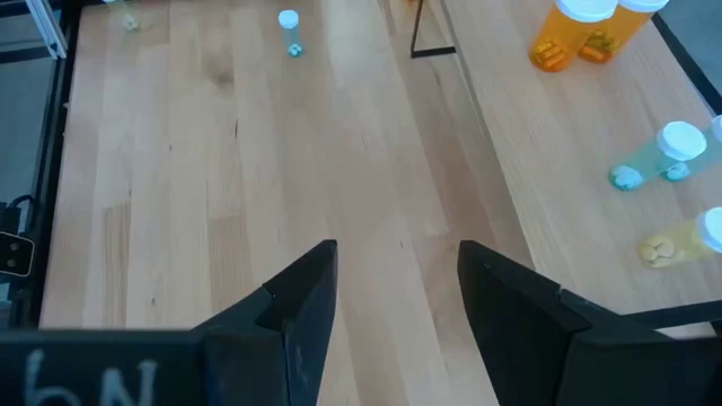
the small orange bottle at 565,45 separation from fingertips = 12.5 inches
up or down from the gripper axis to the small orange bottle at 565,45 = up
